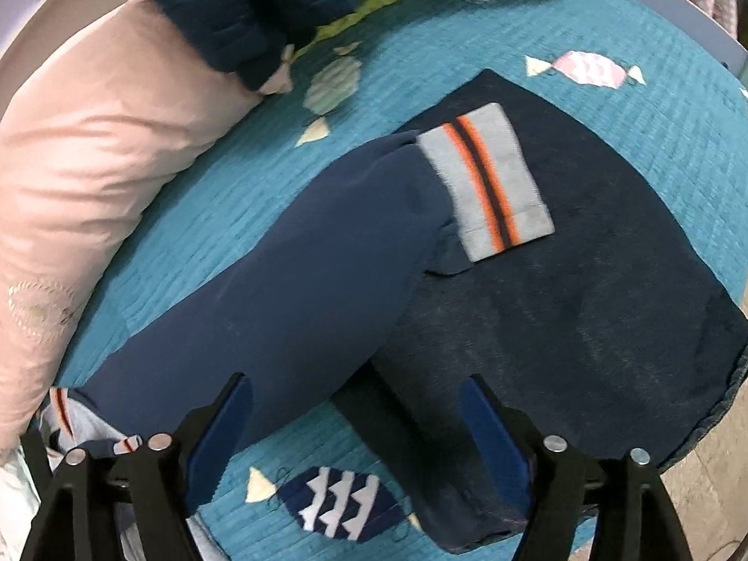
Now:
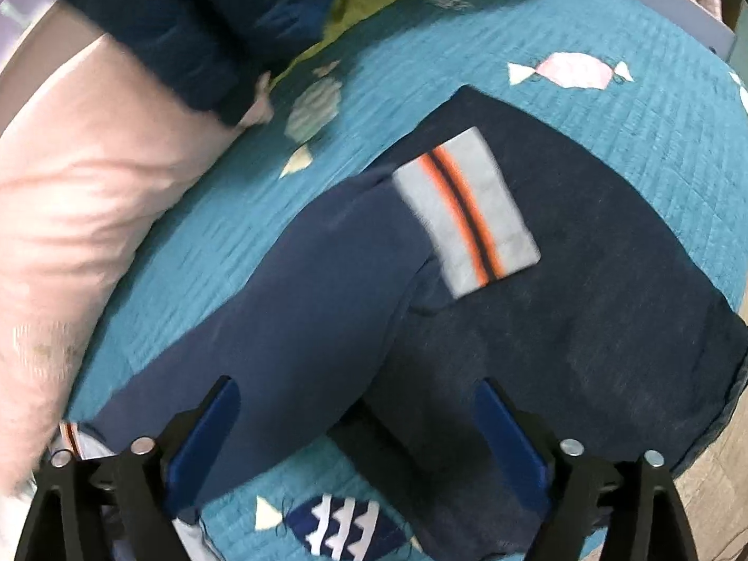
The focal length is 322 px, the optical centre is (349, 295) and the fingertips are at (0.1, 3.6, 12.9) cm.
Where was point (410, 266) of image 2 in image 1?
[429, 228]
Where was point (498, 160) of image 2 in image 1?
[518, 135]
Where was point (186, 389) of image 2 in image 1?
[187, 358]
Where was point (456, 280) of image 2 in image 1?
[473, 244]
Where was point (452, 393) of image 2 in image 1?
[461, 360]
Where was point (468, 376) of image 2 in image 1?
[478, 343]
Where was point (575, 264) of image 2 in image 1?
[587, 239]
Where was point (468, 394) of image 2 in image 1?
[476, 362]
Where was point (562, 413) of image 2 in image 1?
[571, 384]
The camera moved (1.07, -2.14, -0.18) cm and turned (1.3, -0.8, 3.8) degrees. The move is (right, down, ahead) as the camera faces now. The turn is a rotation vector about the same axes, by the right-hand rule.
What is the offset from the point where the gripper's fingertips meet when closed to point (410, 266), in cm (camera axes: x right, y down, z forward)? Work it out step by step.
Match in image 1: (429, 228)
Lens distortion: small
With the camera's turn undone = (429, 228) rotated by (-1.3, 0.8, -3.8) degrees = (429, 230)
Disparity in y = 230 − 266 = -36 px
Pixels from centre = 230 − 295 = -65 px
Depth = (focal length × move down − pixels from centre × move ahead) / disparity = (322 × (-2.14) − (-65) × (-0.18)) / (-36) = (-689.08 − 11.7) / (-36) = -700.78 / (-36) = 19.5 cm
Right of the camera = (x − centre x) × depth / focal length = (410 − 349) × 19.5 / 322 = 3.7 cm
Down from the camera = (y − centre y) × depth / focal length = (266 − 295) × 19.5 / 322 = -1.8 cm
Offset = (right, down, depth) − fingertips = (3.7, -1.8, 19.5) − (0.1, 3.6, 12.9) = (3.6, -5.4, 6.6) cm
Between the fingers? no
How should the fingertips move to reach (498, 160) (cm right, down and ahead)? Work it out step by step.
Match in image 1: (518, 135)
Lens distortion: too large to triangulate
Depth ≈ 18.0 cm
Right of the camera ≈ 9.7 cm
Down from the camera ≈ -8.8 cm
Offset = (right, down, depth) − fingertips = (9.7, -8.8, 18.0) − (0.1, 3.6, 12.9) = (9.6, -12.4, 5.1) cm
Between the fingers? no
